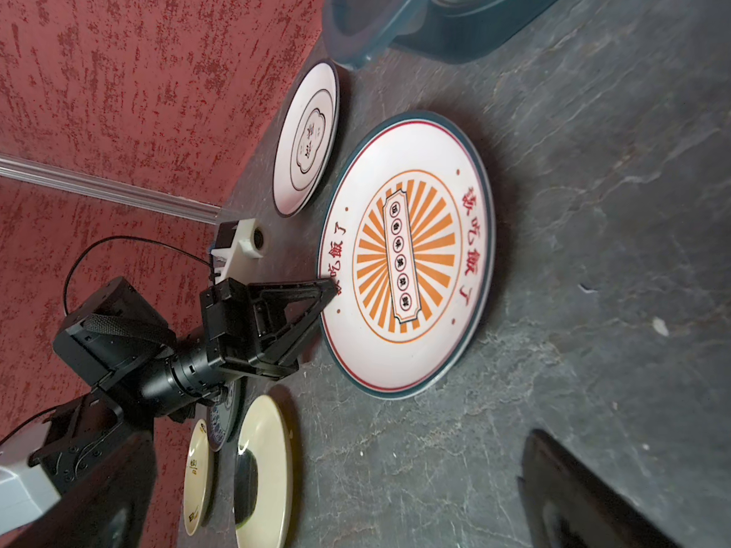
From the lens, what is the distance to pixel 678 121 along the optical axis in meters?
0.15

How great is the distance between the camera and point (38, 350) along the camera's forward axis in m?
0.70

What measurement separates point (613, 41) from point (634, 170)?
60mm

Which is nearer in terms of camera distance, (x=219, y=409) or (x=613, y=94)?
(x=613, y=94)

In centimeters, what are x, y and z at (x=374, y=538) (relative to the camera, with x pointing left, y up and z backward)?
(-0.4, -16.2, -26.1)

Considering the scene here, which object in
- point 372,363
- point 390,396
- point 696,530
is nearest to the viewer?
point 696,530

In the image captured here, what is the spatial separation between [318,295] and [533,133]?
19.5 cm

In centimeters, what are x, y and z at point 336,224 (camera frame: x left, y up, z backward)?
(2.8, 4.2, -32.8)

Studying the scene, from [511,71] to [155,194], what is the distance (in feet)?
3.00

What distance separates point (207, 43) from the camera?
20.69 inches

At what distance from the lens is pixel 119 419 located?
0.30m

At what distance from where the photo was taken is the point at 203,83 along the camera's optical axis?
1.951 feet

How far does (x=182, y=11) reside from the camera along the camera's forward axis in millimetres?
478

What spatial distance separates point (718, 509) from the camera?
132mm

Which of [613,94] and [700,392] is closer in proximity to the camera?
[700,392]

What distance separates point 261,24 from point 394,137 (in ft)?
1.24

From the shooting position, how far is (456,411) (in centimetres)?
21.9

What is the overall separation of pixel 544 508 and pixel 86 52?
0.73 meters

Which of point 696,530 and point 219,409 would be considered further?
point 219,409

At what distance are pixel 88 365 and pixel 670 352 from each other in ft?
1.22

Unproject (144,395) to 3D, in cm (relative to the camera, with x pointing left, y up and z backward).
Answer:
(19.8, -10.0, -32.3)

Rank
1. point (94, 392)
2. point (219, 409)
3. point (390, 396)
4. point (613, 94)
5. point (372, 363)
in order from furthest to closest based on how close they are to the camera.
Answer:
point (219, 409) → point (94, 392) → point (372, 363) → point (390, 396) → point (613, 94)

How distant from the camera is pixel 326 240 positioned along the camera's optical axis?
0.33 meters
